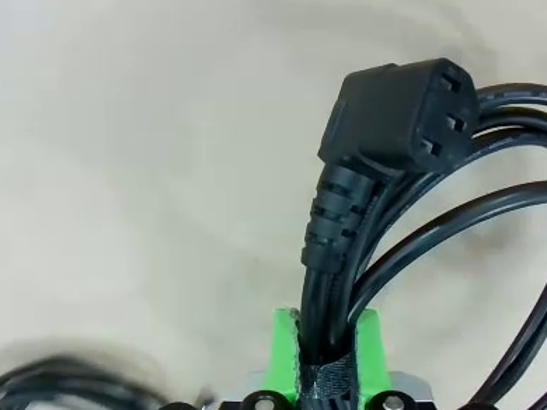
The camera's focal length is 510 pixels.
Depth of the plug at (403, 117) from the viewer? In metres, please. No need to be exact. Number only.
0.11
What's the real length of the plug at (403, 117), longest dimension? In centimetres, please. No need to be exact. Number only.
4
